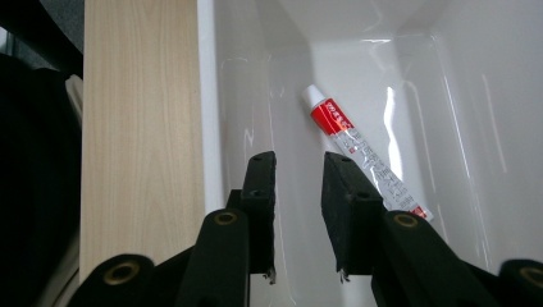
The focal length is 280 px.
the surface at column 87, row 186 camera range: 0.25 m
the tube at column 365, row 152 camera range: 0.21 m
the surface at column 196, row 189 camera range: 0.24 m
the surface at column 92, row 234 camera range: 0.24 m
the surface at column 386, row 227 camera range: 0.07 m
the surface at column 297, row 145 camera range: 0.23 m
